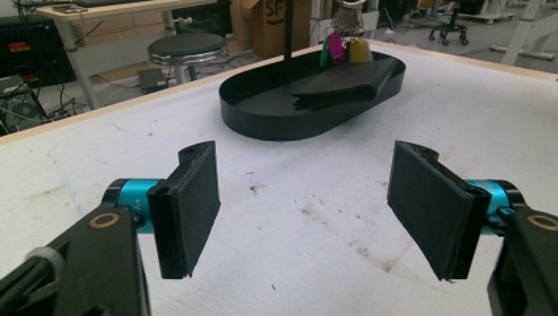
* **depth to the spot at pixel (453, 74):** 46.8cm
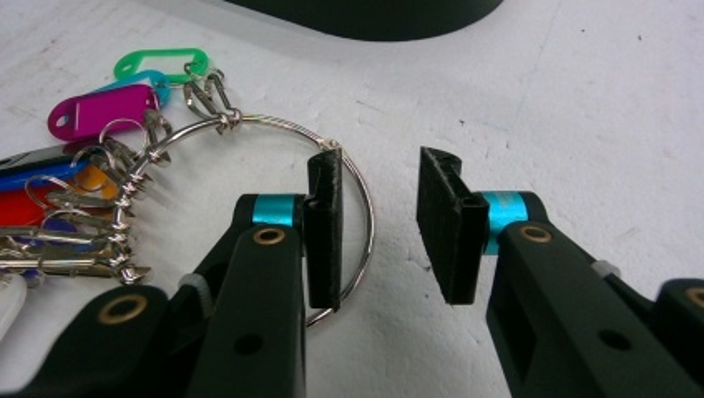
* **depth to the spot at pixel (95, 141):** 14.7cm
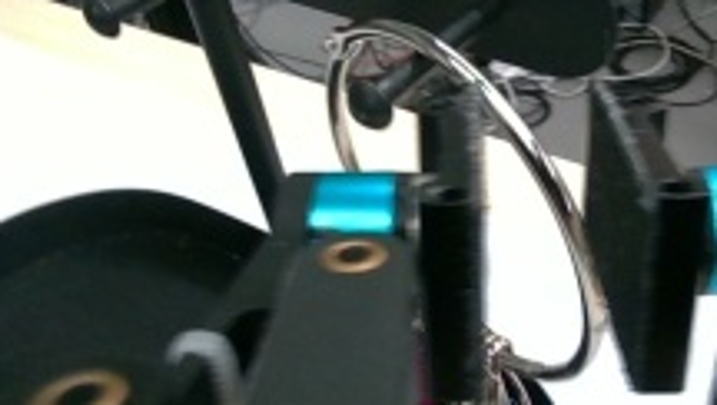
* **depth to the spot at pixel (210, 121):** 44.7cm
